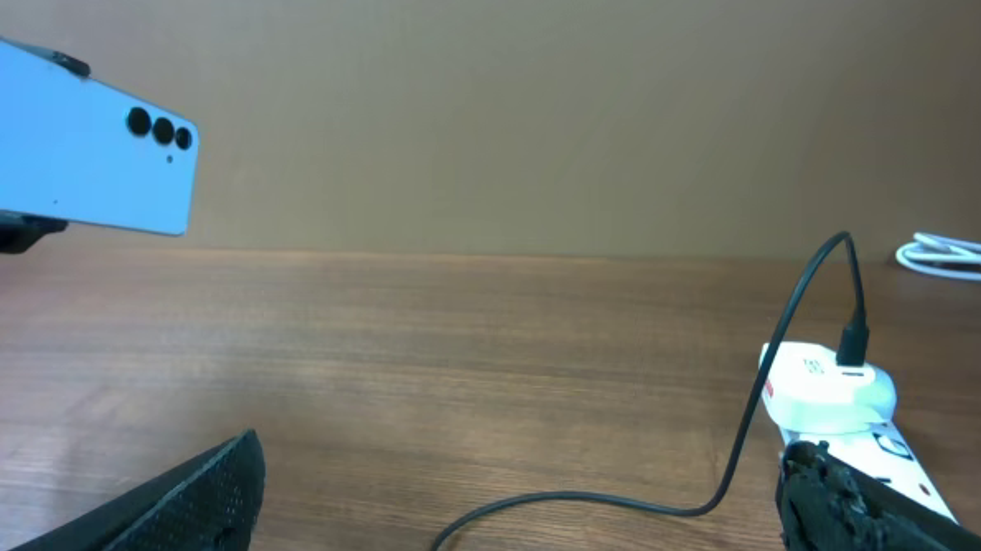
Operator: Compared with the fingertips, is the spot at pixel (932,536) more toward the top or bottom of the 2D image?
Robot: bottom
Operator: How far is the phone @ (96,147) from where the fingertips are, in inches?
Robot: 11.1 inches
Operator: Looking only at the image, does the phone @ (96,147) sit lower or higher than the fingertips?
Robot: higher
